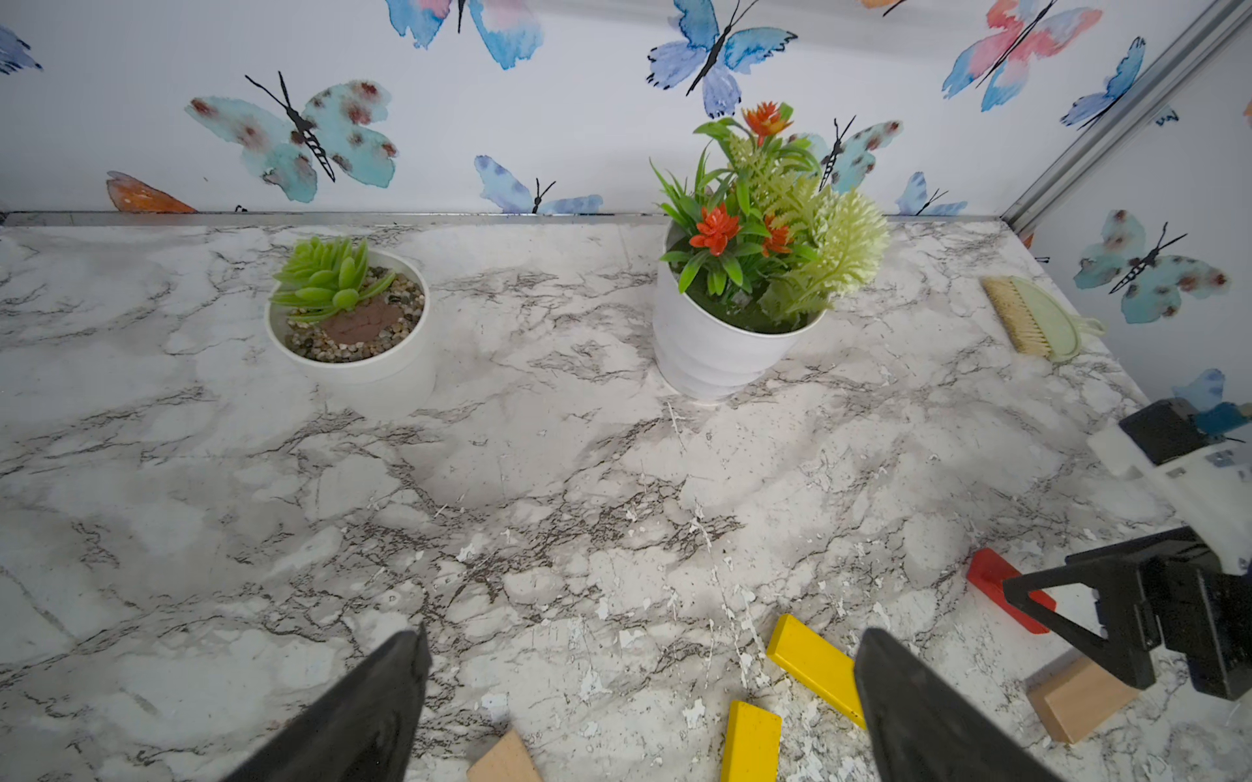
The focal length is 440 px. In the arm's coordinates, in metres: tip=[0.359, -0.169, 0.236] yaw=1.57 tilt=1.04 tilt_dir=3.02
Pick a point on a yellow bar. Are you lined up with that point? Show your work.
Yellow bar: at (802, 653)
Spot straight below the gripper: (560, 678)
Error right in the picture ≈ 0.162 m
Error up in the picture ≈ 0.013 m
Picture right, in the arm's axes = (cos(yaw), sin(yaw)) = (cos(1.57), sin(1.57)) = (0.001, 1.000)
Picture up, in the arm's axes = (-sin(yaw), cos(yaw)) = (-1.000, 0.001)
Move = error right × picture right + error up × picture up = 0.162 × (0.001, 1.000) + 0.013 × (-1.000, 0.001) = (-0.013, 0.162) m
Target = tip + move = (0.359, -0.169) + (-0.013, 0.162) = (0.346, -0.007) m
Distance to move = √((-0.013)² + 0.162²) = 0.163 m
Lined up (within 0.02 m)? 0.163 ≥ 0.02, so no
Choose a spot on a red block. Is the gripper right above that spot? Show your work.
Red block: at (988, 568)
Spot straight below the gripper: (560, 678)
Error right in the picture ≈ 0.341 m
Error up in the picture ≈ 0.071 m
Picture right, in the arm's axes = (cos(yaw), sin(yaw)) = (cos(1.57), sin(1.57)) = (0.001, 1.000)
Picture up, in the arm's axes = (-sin(yaw), cos(yaw)) = (-1.000, 0.001)
Move = error right × picture right + error up × picture up = 0.341 × (0.001, 1.000) + 0.071 × (-1.000, 0.001) = (-0.071, 0.341) m
Target = tip + move = (0.359, -0.169) + (-0.071, 0.341) = (0.288, 0.172) m
Distance to move = √((-0.071)² + 0.341²) = 0.348 m
Lined up (within 0.02 m)? 0.348 ≥ 0.02, so no
